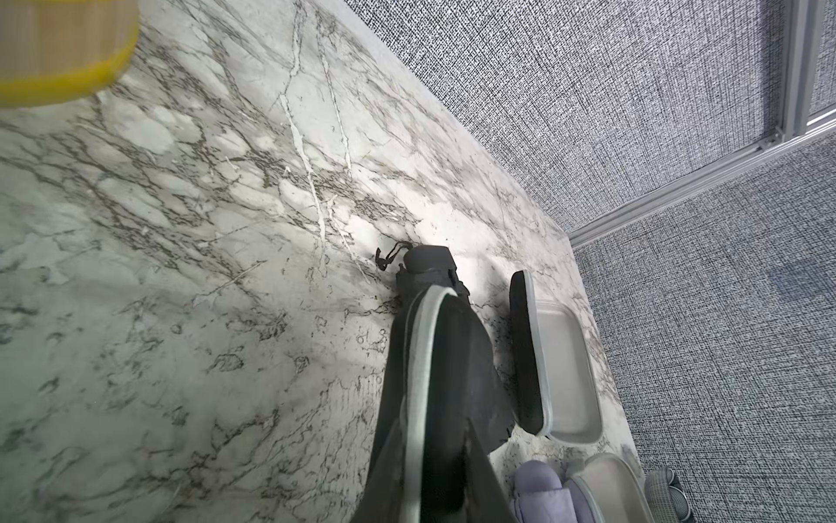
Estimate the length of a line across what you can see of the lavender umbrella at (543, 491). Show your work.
True size ≈ 4.8 cm
Edge pixels: (514, 491), (570, 491)
Size in pixels = 570 - 514 = 56 px
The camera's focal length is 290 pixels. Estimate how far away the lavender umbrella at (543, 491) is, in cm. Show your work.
Distance = focal length × true size / size in pixels = 290 × 4.8 / 56 = 24.9 cm
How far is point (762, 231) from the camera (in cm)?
61.9
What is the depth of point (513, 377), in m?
0.348
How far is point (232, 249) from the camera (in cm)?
17.2
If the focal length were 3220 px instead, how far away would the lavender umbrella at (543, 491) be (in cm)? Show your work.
Distance = focal length × true size / size in pixels = 3220 × 4.8 / 56 = 276.0 cm
